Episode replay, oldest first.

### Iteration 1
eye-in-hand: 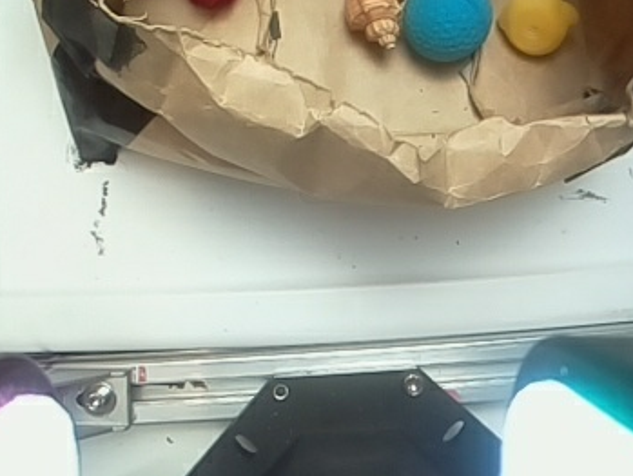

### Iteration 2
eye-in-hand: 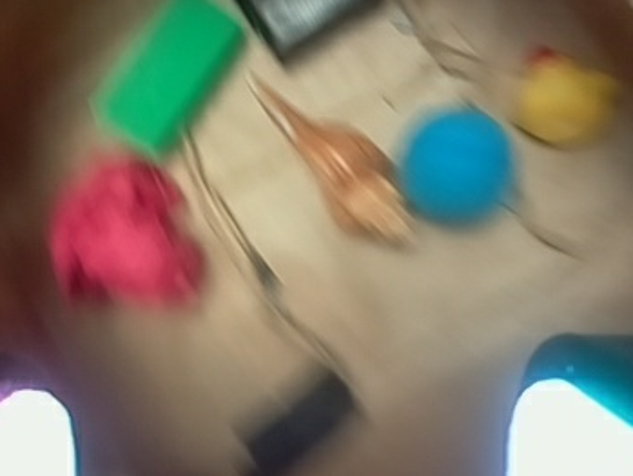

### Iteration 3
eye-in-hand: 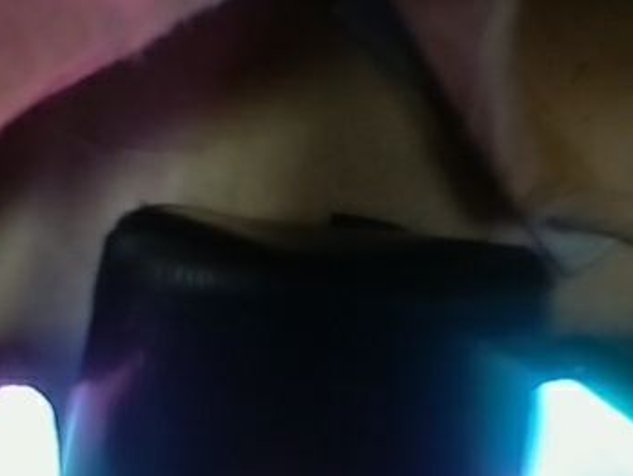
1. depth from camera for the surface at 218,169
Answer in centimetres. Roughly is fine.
8 cm from the camera.
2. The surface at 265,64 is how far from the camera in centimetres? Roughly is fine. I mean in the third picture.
Around 8 cm.
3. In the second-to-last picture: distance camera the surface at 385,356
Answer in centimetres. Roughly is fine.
The camera is 23 cm from the surface at 385,356.
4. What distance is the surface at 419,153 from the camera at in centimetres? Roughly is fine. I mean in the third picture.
Looks like 8 cm.
